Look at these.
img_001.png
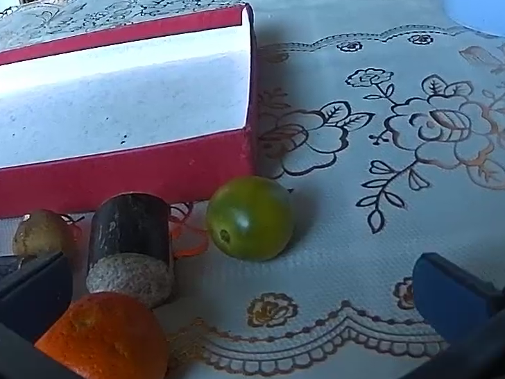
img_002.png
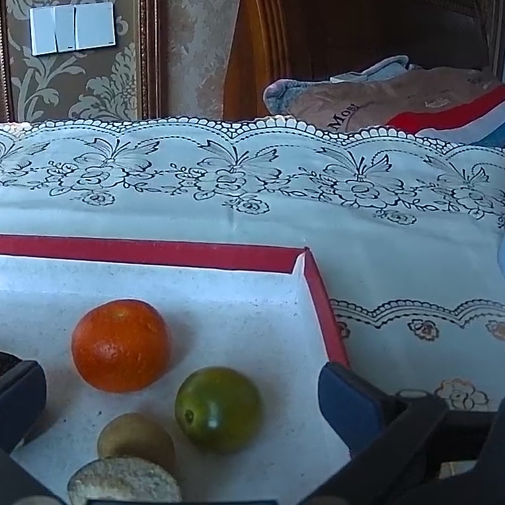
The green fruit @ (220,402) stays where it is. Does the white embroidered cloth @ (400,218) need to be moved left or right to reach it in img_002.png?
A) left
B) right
A
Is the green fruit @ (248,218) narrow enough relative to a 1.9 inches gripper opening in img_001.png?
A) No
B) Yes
B
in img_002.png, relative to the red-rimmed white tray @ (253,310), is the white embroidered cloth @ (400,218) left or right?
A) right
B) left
A
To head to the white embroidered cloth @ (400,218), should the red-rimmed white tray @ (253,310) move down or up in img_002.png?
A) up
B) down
A
